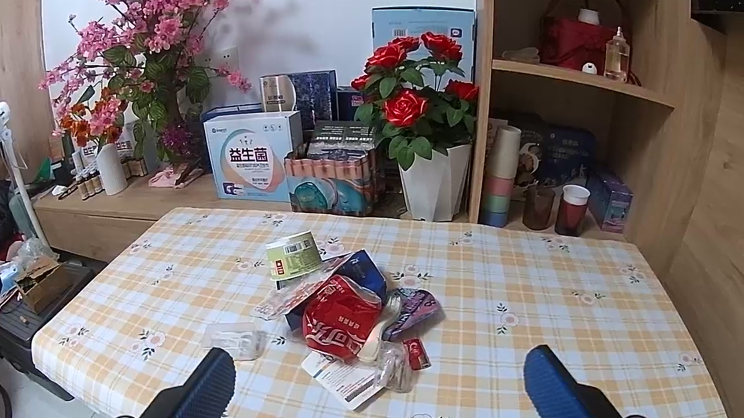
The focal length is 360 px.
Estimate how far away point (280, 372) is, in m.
0.45
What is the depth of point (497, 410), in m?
0.39
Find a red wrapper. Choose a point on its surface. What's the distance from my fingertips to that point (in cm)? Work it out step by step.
Where the fingertips would meet: pixel (384, 350), depth ≈ 12.9 cm
Red wrapper: pixel (339, 318), depth ≈ 44.4 cm
Forward = object depth - fingertip depth = 44.4 - 12.9 = 31.5 cm
Right of the fingertips ≈ -5.4 cm
Down from the fingertips ≈ 4.8 cm
Straight-line distance = sqrt(forward^2 + right^2 + down^2) = sqrt(31.5^2 + (-5.4)^2 + 4.8^2) = 32.3 cm
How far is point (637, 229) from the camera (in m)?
0.70
